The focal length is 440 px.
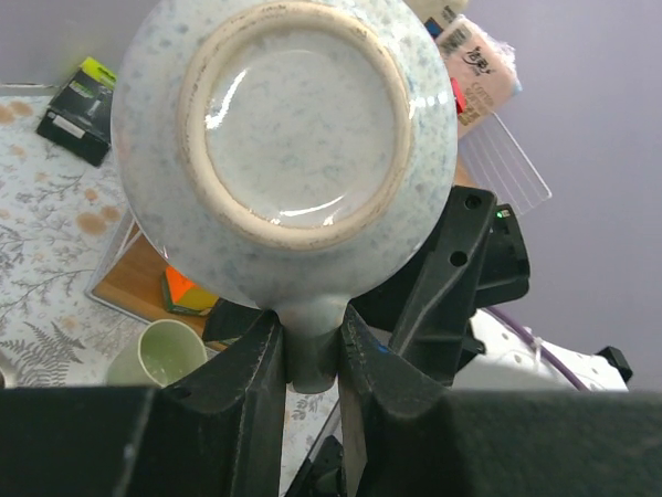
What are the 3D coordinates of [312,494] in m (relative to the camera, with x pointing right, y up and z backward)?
(-0.027, -0.354, -0.612)

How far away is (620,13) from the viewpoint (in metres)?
0.555

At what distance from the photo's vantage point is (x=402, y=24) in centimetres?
10.7

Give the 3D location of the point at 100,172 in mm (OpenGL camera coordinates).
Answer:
(-366, 120, -672)

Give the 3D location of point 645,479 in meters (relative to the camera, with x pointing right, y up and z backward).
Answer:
(0.022, -0.016, -0.030)

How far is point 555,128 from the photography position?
0.623 meters

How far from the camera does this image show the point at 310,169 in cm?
9.9

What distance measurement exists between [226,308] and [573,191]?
61.9 centimetres

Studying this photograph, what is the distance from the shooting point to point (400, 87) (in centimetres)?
9.8

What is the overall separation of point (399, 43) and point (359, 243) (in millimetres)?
49

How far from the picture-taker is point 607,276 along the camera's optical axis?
682mm

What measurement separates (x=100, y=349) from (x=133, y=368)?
8.6 cm

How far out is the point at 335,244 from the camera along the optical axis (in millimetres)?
101

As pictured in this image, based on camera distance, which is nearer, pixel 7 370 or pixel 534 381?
pixel 534 381

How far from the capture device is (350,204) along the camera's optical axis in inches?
3.91

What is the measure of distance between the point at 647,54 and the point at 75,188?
31.04 inches

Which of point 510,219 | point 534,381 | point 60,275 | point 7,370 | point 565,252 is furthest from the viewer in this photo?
point 565,252

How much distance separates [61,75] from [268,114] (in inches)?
31.33

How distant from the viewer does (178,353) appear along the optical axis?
1.765ft

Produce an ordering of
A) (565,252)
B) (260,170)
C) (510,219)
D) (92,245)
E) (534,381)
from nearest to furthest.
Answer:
1. (260,170)
2. (510,219)
3. (534,381)
4. (92,245)
5. (565,252)

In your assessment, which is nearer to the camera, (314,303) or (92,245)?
(314,303)

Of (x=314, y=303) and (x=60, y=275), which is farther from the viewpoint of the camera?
(x=60, y=275)

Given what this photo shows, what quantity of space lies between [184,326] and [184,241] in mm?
447
